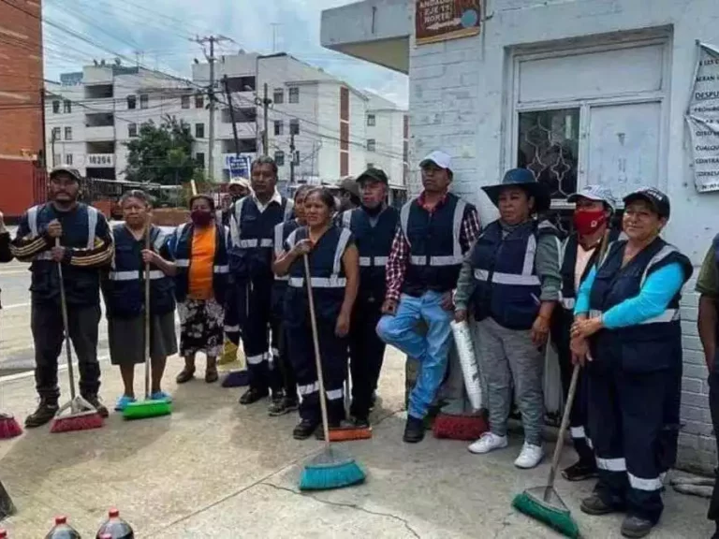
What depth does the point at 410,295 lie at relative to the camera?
4.69 m

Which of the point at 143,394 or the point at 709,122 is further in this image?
the point at 143,394

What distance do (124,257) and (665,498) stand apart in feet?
13.0

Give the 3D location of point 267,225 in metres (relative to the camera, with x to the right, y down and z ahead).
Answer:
(-0.72, -0.34, 5.55)

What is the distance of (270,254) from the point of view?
5.55m

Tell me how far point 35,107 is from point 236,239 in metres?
29.1

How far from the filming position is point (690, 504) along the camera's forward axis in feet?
12.3

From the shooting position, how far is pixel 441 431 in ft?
15.6

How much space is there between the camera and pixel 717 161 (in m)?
3.91

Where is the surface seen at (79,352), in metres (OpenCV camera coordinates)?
(-2.05, 0.61, 5.18)

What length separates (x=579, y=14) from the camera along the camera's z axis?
438 centimetres

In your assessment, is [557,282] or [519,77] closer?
[557,282]

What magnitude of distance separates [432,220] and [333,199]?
74cm

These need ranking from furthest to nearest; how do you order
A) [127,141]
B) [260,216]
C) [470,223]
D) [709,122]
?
[127,141] > [260,216] > [470,223] > [709,122]

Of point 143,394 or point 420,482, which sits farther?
point 143,394

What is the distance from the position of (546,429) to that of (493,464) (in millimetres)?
607

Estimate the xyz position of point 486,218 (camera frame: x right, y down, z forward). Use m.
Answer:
(0.87, -0.35, 4.87)

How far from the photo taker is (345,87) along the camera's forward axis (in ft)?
189

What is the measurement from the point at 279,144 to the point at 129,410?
52355mm

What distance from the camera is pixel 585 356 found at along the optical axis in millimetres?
3555

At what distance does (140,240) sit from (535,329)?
10.2 ft

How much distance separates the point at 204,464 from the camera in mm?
4405

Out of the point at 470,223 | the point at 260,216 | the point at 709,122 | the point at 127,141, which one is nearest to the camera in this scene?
the point at 709,122
